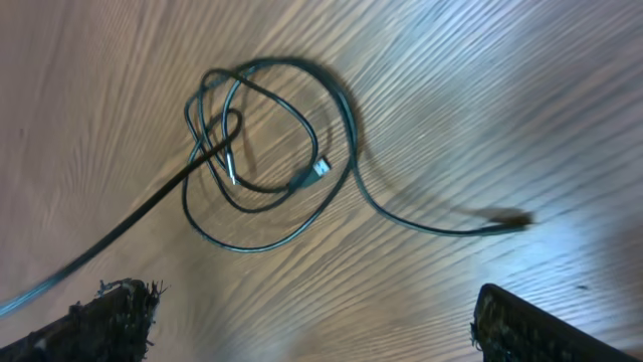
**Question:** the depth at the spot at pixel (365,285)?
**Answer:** 31 centimeters

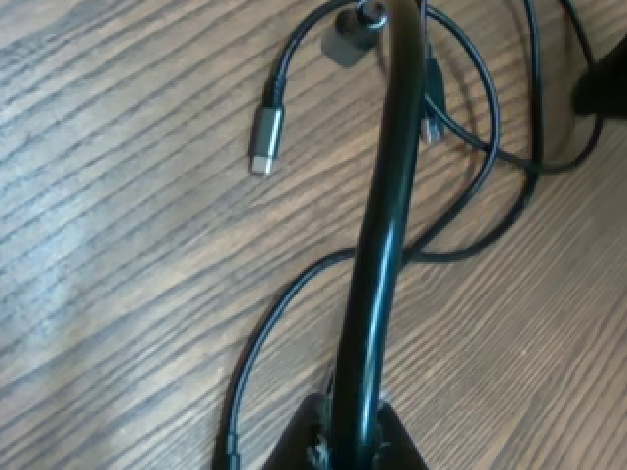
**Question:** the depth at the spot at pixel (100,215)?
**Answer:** 24 centimeters

